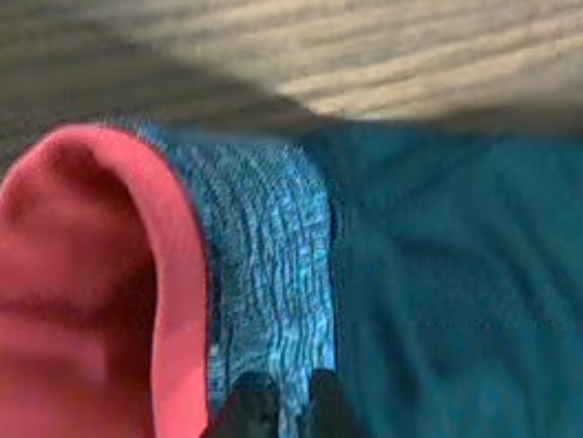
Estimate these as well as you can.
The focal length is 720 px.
Question: distance camera point 579,295
Use mm. Reply in plain English.
Answer: Close to 188 millimetres.

Question: Could you estimate how far point 438,330 is from the camera in mm? Reply in plain English.
Answer: Around 174 millimetres.

Question: the depth at point 383,149 in mm? Reply in plain English.
Answer: It's roughly 180 millimetres from the lens.

Question: Out of point 146,36 and point 568,164, which is closer in? Reply in plain English.
Answer: Point 146,36 is in front.

